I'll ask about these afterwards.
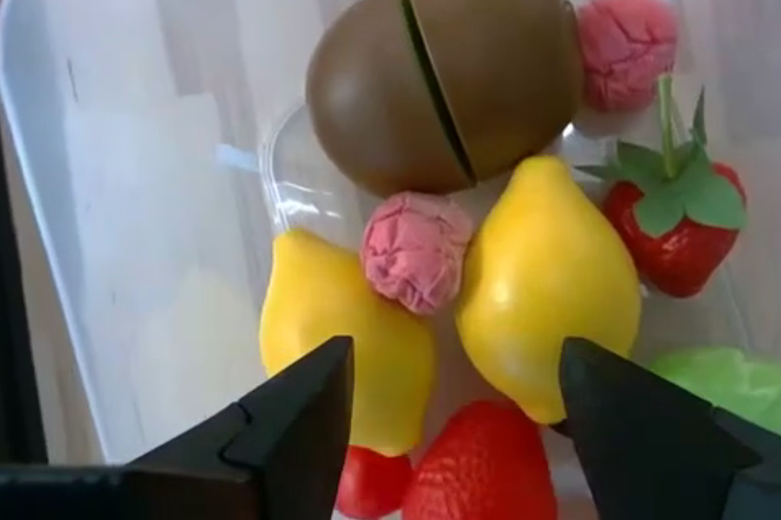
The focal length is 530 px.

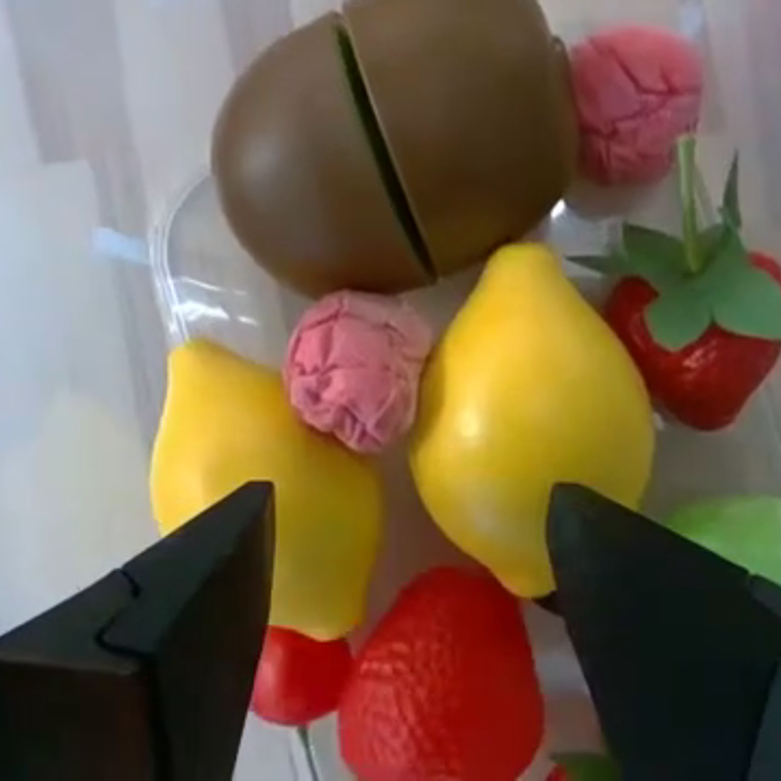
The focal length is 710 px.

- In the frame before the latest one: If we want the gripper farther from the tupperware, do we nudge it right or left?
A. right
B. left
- A
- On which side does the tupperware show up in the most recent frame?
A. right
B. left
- B
